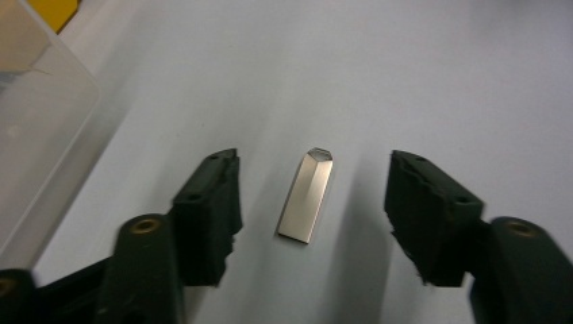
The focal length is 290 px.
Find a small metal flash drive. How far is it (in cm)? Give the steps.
Position in the image: (306, 193)
Edges: (291, 238), (321, 149)
Apparent size = √((321 − 291)² + (238 − 149)²) = 94 px
Physical size ≈ 3.9 cm
Distance from the camera = focal length × physical size / apparent size = 290 × 3.9 / 94 = 12.0 cm
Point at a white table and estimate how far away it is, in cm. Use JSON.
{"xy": [419, 74], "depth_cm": 14.2}
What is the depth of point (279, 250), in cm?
11.0
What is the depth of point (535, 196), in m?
0.116
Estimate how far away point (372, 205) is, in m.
0.116
